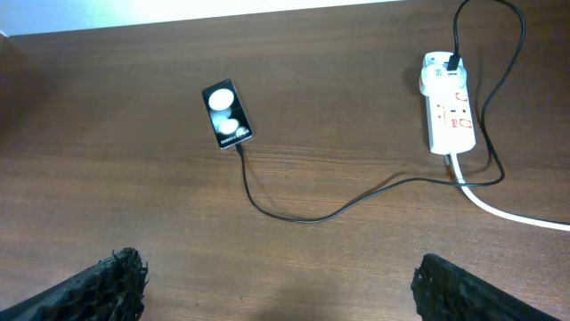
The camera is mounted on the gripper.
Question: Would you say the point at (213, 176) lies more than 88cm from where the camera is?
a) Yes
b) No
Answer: b)

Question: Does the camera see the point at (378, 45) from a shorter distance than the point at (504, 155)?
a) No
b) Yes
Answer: a)

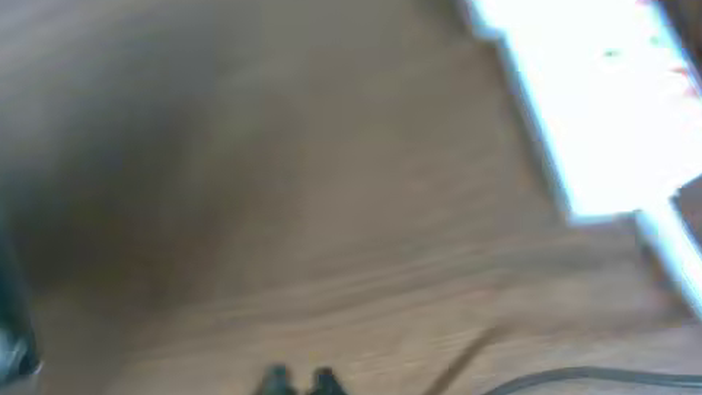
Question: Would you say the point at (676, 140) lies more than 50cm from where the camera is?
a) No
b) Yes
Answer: a)

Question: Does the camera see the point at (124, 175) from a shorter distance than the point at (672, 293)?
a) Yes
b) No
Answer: b)

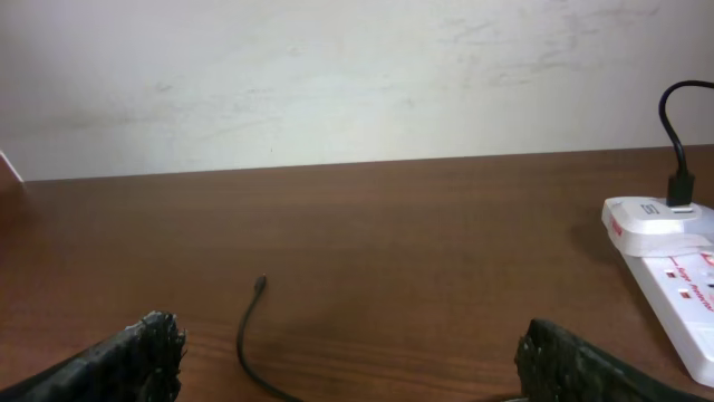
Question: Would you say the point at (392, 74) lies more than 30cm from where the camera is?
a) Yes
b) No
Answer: a)

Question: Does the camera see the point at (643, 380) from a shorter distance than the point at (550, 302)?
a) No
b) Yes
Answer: b)

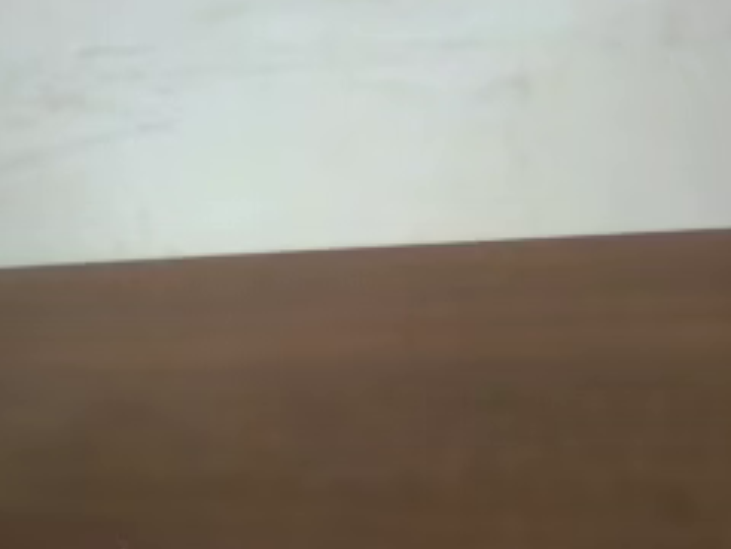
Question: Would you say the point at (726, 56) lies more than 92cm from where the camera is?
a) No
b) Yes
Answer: a)

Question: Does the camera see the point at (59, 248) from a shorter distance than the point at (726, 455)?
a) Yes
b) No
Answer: b)

